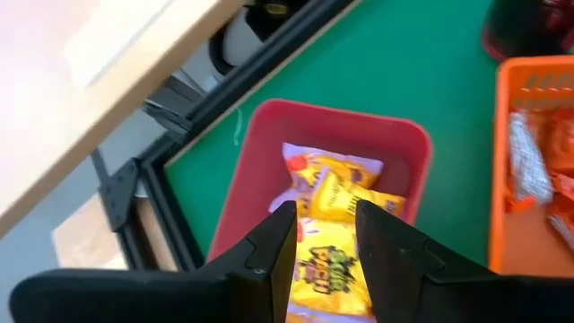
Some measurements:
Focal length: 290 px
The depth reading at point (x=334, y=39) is twenty-nine centimetres.
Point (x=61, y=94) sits forty centimetres from the camera.
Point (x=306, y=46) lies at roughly thirty centimetres from the camera.
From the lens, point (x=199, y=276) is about three centimetres away.
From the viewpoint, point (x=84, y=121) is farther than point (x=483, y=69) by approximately fourteen centimetres.
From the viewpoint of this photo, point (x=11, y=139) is forty-three centimetres away.
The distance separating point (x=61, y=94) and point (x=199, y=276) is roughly forty-nine centimetres.
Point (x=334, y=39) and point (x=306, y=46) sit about three centimetres from each other.
